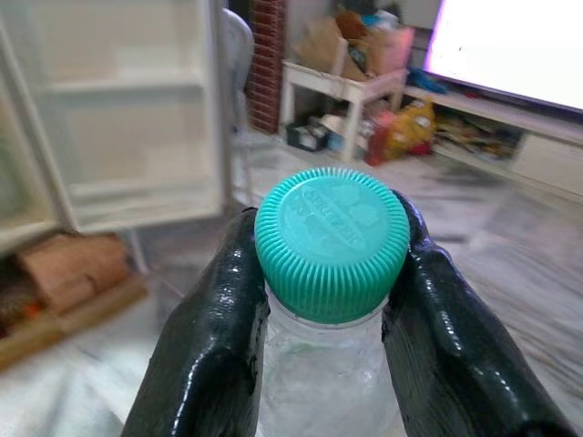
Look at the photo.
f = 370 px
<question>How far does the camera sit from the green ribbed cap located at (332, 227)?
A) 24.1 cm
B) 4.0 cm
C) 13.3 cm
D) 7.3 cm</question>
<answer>D</answer>
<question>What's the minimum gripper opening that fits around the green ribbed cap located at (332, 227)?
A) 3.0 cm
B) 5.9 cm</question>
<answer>A</answer>
